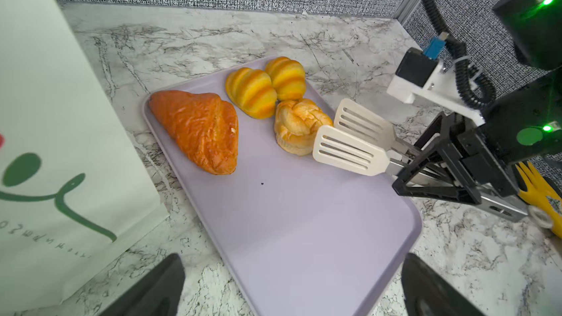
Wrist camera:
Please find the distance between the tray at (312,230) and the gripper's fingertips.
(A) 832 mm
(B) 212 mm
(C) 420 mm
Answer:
(B)
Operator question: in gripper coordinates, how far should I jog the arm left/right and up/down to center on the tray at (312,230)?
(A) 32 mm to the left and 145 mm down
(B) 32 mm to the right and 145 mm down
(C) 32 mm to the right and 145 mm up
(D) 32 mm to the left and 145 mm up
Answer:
(B)
